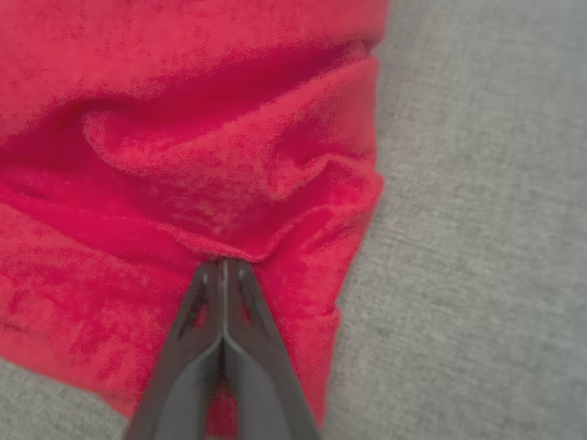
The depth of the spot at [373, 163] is 0.10 meters.
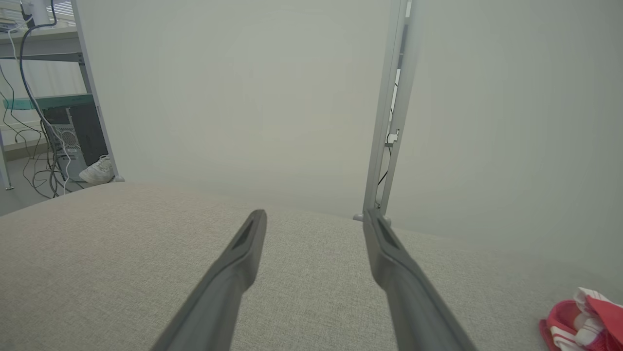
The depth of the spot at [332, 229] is 0.40 meters.
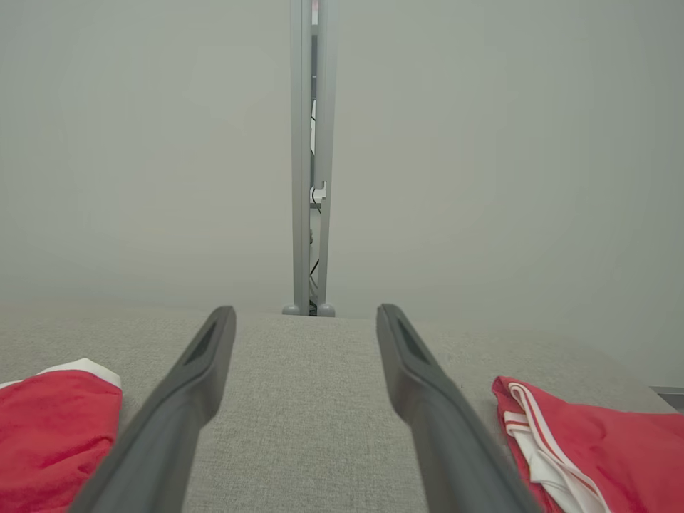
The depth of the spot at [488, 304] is 0.76 meters.
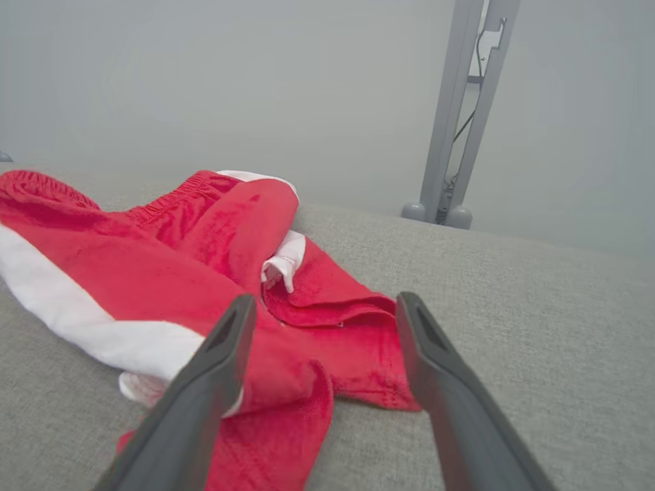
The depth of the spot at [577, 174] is 0.51 meters.
